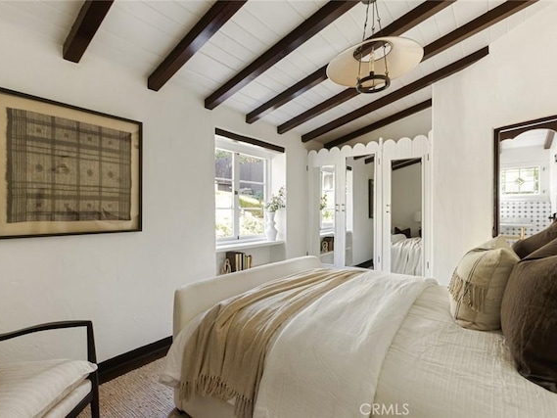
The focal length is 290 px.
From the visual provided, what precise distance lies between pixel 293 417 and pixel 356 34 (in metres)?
2.67

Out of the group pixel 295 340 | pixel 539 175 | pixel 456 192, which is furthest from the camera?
pixel 456 192

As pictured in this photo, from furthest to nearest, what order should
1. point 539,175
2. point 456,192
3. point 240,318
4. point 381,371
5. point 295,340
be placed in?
point 456,192 → point 539,175 → point 240,318 → point 295,340 → point 381,371

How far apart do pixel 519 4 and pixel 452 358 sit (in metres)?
2.78

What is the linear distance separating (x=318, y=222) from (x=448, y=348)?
11.1 ft

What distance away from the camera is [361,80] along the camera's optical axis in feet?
5.16

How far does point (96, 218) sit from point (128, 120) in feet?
2.60

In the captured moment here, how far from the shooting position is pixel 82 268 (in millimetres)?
2035

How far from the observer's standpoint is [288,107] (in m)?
3.52

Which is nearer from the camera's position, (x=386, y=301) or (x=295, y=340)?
(x=295, y=340)

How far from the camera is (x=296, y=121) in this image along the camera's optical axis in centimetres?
377

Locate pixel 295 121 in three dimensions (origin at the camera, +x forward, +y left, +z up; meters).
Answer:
(3.78, -0.21, 1.12)

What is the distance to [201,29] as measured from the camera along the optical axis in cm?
197

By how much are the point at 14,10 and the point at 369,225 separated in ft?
13.0

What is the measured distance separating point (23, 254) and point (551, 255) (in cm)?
267

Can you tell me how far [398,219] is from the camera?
3851 mm

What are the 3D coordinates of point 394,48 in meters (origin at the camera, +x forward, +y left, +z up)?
(1.54, -0.60, 0.83)

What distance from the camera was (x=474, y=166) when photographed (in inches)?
122

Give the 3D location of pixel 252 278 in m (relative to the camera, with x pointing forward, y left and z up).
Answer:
(1.92, 0.17, -0.45)

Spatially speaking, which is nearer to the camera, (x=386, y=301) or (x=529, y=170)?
(x=386, y=301)

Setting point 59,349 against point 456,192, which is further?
point 456,192

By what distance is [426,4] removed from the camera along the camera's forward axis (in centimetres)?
217

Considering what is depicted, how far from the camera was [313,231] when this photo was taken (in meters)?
4.42
